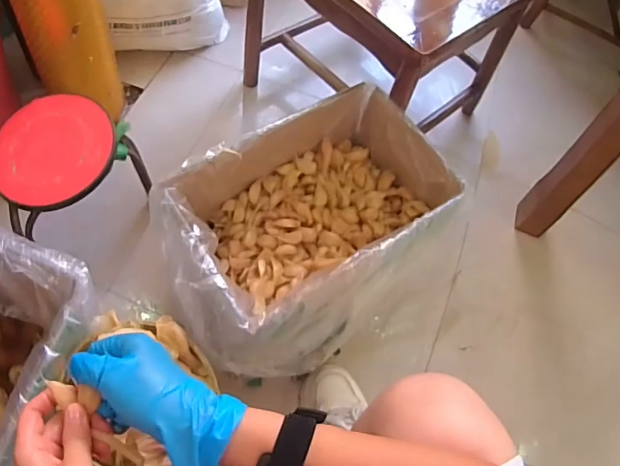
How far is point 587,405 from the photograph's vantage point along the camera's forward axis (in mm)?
859

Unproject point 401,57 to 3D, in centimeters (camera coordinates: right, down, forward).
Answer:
(13.9, -25.3, 72.8)

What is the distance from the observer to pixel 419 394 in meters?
0.41

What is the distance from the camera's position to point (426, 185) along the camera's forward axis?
80.1 centimetres

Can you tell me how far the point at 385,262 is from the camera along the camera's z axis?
0.69 m

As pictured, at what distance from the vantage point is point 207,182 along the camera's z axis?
2.388 ft

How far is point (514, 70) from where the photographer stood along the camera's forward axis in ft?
4.00

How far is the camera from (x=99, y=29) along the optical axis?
846 mm

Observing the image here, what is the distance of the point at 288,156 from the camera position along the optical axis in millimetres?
834

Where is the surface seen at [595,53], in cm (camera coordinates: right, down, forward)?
(80.9, -48.3, 123.4)

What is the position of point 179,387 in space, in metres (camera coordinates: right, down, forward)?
(-0.083, 0.102, 0.323)

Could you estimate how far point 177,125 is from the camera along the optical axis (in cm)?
110.4
